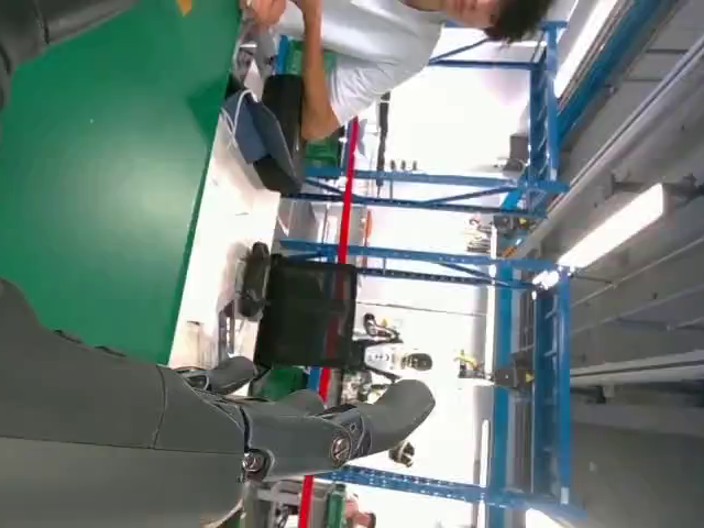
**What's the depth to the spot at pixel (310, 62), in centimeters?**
Depth: 112 cm.

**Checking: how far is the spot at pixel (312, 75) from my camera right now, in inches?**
Depth: 45 in.

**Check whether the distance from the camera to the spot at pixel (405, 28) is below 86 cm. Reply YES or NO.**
NO

